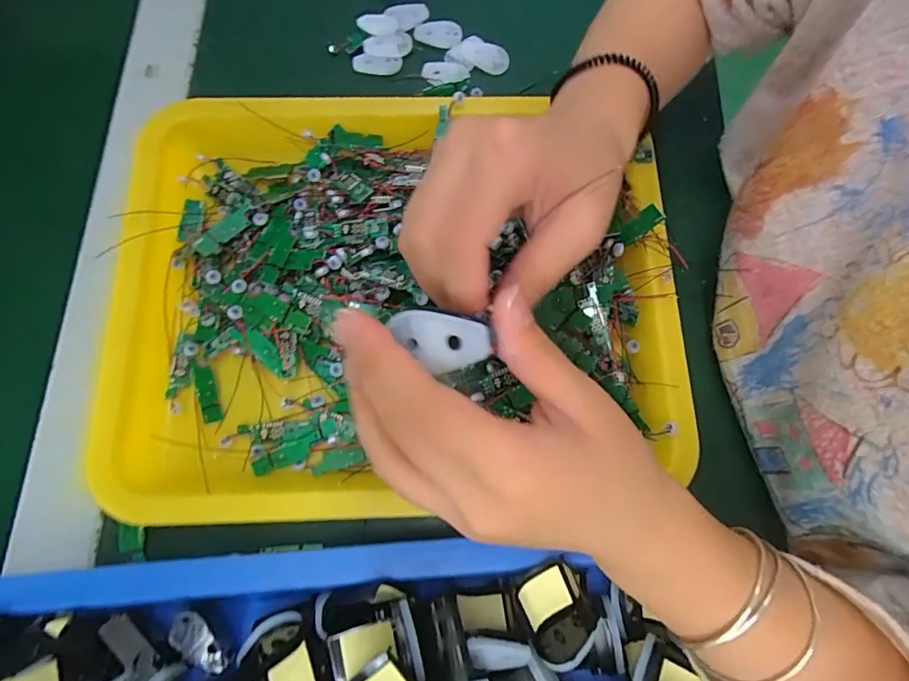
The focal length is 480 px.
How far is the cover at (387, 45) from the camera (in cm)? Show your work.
Edges: (362, 46), (412, 44)
Real size ≈ 3.7 cm
Apparent size = √((412 - 362)² + (46 - 44)²) = 50 px
Distance = focal length · real size / apparent size = 480 · 3.7 / 50 = 35.5 cm
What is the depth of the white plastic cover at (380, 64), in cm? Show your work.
Edges: (351, 62), (401, 67)
Real size ≈ 3.8 cm
Apparent size = √((401 - 351)² + (67 - 62)²) = 50 px
Distance = focal length · real size / apparent size = 480 · 3.8 / 50 = 36.5 cm
